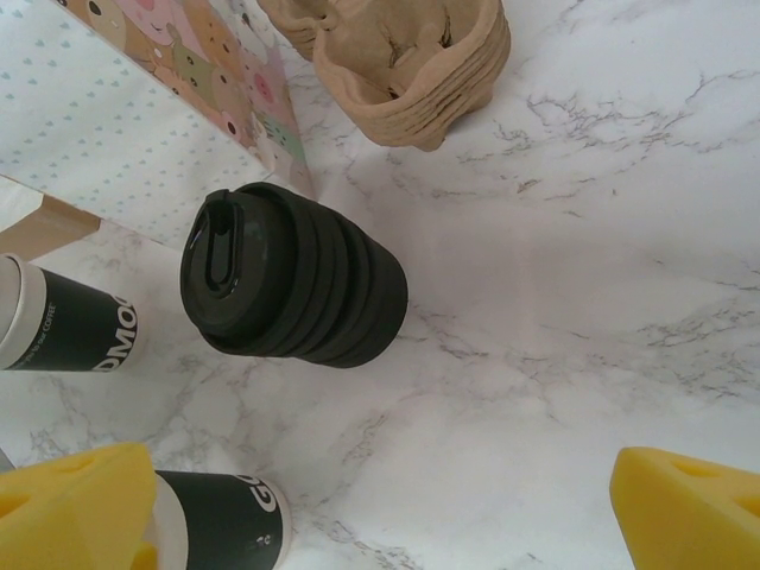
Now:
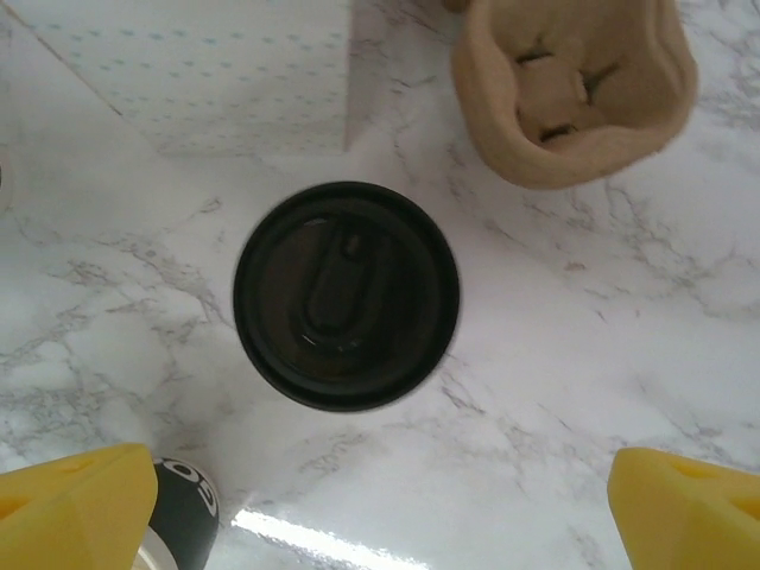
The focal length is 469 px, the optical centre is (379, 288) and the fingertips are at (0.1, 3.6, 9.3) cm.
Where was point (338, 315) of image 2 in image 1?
[223, 270]
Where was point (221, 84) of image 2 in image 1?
[174, 187]
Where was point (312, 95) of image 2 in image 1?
[230, 166]
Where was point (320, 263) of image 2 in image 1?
[209, 247]
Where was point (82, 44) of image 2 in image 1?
[98, 202]
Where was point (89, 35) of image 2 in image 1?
[95, 193]
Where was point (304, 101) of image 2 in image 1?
[231, 173]
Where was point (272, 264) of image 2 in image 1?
[192, 264]
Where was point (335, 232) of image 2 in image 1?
[211, 223]
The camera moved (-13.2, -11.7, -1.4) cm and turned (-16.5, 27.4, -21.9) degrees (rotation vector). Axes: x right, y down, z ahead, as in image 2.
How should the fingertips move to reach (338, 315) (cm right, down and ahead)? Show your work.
In image 1: (223, 270)
Lens distortion: small
Without the rotation = (223, 270) rotated by (16.5, -27.4, 21.9) degrees = (-68, -47)
Disparity in x = -68 - 338 = -406 px
Pixels from centre = -68 - 379 = -447 px
Depth = (focal length × move right - pixels from centre × move ahead) / disparity = (469 × (-13.2) - (-447) × (-1.4)) / (-406) = (-6190.8 - 625.8) / (-406) = -6816.6 / (-406) = 16.8 cm
Right of the camera = (x - centre x) × depth / focal length = (338 - 379) × 16.8 / 469 = -1.5 cm
Down from the camera = (y - centre y) × depth / focal length = (315 - 288) × 16.8 / 469 = 1.0 cm
From the fingertips = (right, down, depth) - fingertips = (-1.5, 1.0, 16.8) - (0.1, 3.6, 9.3) = (-1.6, -2.6, 7.5) cm
Between the fingers? no
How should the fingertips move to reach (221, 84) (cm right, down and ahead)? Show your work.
In image 1: (174, 187)
Lens distortion: small
Without the rotation = (174, 187) rotated by (16.5, -27.4, 21.9) degrees = (-139, -241)
Disparity in x = -139 - 221 = -360 px
Pixels from centre = -139 - 379 = -518 px
Depth = (focal length × move right - pixels from centre × move ahead) / disparity = (469 × (-13.2) - (-518) × (-1.4)) / (-360) = (-6190.8 - 725.2) / (-360) = -6916 / (-360) = 19.2 cm
Right of the camera = (x - centre x) × depth / focal length = (221 - 379) × 19.2 / 469 = -6.5 cm
Down from the camera = (y - centre y) × depth / focal length = (84 - 288) × 19.2 / 469 = -8.4 cm
From the fingertips = (right, down, depth) - fingertips = (-6.5, -8.4, 19.2) - (0.1, 3.6, 9.3) = (-6.6, -12.0, 9.9) cm
Between the fingers? no
